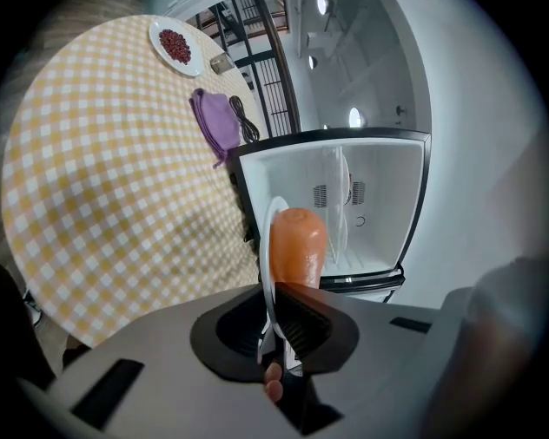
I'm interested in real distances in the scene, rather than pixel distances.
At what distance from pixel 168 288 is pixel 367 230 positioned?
60.8cm

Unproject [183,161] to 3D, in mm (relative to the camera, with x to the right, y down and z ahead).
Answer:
(-130, -83, 156)

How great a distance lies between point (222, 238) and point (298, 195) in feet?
1.072

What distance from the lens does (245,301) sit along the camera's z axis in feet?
0.252

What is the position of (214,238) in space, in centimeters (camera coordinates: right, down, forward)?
(-10.4, 3.3, 21.7)

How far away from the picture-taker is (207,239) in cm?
19.8

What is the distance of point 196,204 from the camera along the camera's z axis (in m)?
0.182

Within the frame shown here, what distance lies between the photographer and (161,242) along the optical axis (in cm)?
12.0

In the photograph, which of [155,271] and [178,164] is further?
[178,164]

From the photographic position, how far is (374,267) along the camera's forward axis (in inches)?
13.02

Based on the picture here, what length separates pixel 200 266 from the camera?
17.5 centimetres

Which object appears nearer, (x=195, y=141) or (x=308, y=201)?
(x=195, y=141)

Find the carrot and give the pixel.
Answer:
[298,245]

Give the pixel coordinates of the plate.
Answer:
(265, 251)

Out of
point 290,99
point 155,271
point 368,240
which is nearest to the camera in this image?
point 155,271

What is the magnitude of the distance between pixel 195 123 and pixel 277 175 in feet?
1.034

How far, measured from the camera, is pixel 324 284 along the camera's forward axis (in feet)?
1.129

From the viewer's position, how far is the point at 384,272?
31.1 cm

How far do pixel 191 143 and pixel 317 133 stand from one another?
0.701 feet
